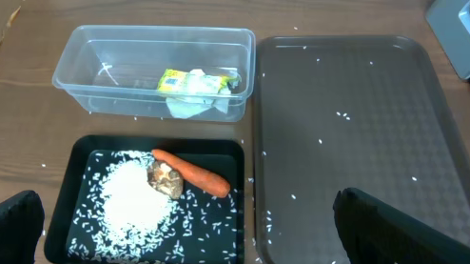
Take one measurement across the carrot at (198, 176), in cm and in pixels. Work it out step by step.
True size ≈ 13.0 cm
Edges: (153, 154), (228, 191)
Apparent size = sqrt((228 - 153)^2 + (191 - 154)^2) = 84 px
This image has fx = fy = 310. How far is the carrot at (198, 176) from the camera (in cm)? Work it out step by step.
Depth = focal length * true size / apparent size = 310 * 13.0 / 84 = 48.0 cm
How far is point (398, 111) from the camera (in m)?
0.49
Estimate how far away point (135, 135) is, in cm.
53.3
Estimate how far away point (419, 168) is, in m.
0.45
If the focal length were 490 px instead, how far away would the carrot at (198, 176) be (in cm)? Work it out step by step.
Depth = focal length * true size / apparent size = 490 * 13.0 / 84 = 75.8 cm
